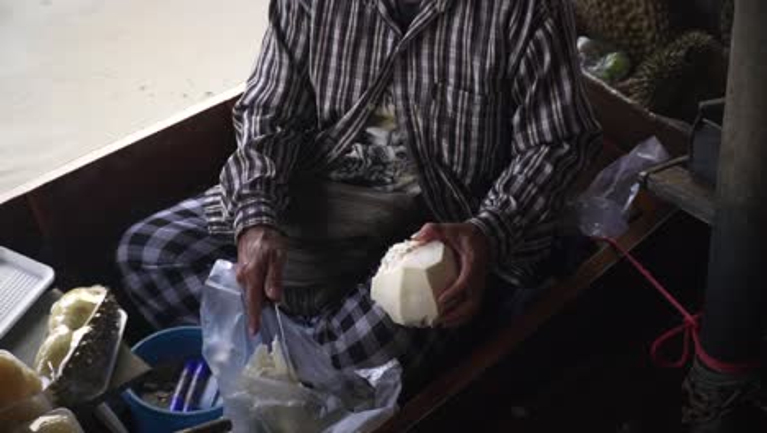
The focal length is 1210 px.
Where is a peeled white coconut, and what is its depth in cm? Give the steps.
Pixel: (413, 281)
Edges: (390, 317), (440, 241)
Apparent size = √((440 - 390)² + (317 - 241)²) = 91 px
Physical size ≈ 13.4 cm
Distance from the camera = focal length × physical size / apparent size = 1210 × 13.4 / 91 = 178.2 cm
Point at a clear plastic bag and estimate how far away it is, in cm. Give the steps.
Pixel: (615, 191)
Edges: (584, 233), (656, 138)
Apparent size = √((656 - 584)² + (233 - 138)²) = 119 px
Physical size ≈ 22.5 cm
Distance from the camera = focal length × physical size / apparent size = 1210 × 22.5 / 119 = 228.8 cm
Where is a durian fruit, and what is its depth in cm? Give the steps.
Pixel: (680, 76)
Edges: (633, 99), (723, 53)
Apparent size = √((723 - 633)² + (99 - 53)²) = 101 px
Physical size ≈ 20.2 cm
Distance from the camera = focal length × physical size / apparent size = 1210 × 20.2 / 101 = 242.0 cm
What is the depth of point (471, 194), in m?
2.07
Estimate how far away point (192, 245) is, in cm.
218.3
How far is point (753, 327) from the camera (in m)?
1.79
